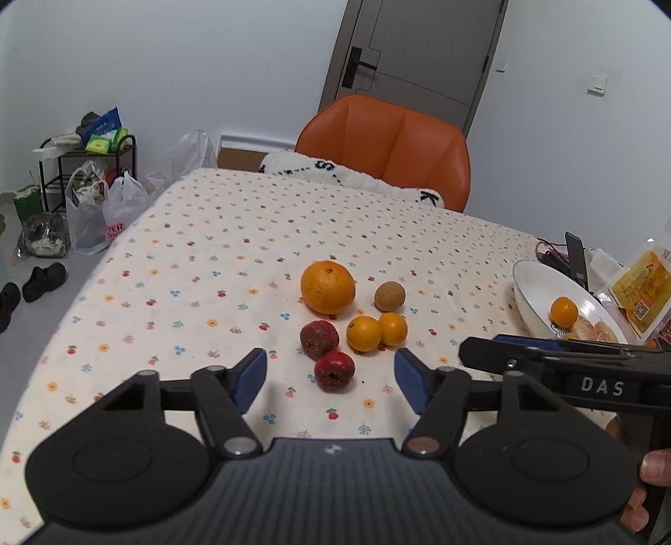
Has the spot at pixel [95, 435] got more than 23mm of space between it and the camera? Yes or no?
Yes.
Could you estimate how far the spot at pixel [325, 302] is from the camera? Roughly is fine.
23cm.
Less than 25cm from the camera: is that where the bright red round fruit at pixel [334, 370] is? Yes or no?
Yes.
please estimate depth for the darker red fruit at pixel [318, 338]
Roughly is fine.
20cm.
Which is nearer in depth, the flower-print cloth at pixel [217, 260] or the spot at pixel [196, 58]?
The flower-print cloth at pixel [217, 260].
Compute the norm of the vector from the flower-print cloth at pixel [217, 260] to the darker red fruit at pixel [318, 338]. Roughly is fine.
13cm.
